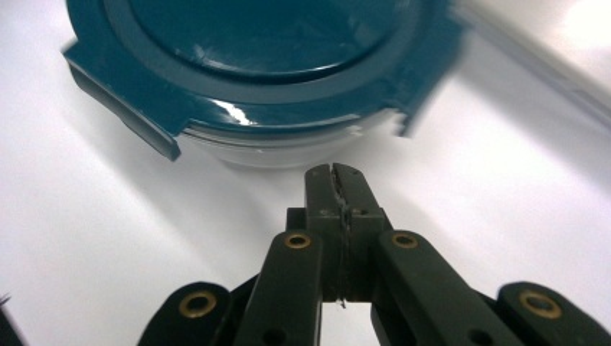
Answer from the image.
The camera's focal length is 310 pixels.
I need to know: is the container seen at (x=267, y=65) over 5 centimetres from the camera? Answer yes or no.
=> Yes.
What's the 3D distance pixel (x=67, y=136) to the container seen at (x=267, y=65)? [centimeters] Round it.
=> 13 centimetres.
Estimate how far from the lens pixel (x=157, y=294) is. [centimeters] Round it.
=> 14 centimetres.
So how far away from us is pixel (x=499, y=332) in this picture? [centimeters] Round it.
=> 5 centimetres.
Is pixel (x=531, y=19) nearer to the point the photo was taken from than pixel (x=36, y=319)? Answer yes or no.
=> No.
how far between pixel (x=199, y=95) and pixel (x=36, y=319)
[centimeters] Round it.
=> 12 centimetres.
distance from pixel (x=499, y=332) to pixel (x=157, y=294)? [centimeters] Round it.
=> 14 centimetres.
